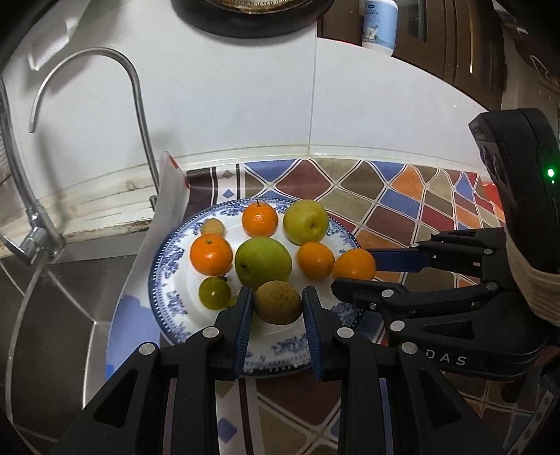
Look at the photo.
Is the distance from the camera to point (228, 145) smaller than the distance from the camera to point (429, 286)? Answer yes or no. -> no
Give the depth of the plate at (168, 266) relative to the camera. Answer in meters. -> 0.199 m
how about point (342, 318), is it farther than 0.1 m from the camera
Answer yes or no. -> yes
At what distance from the camera does point (213, 227) appear (meters)? -> 0.228 m
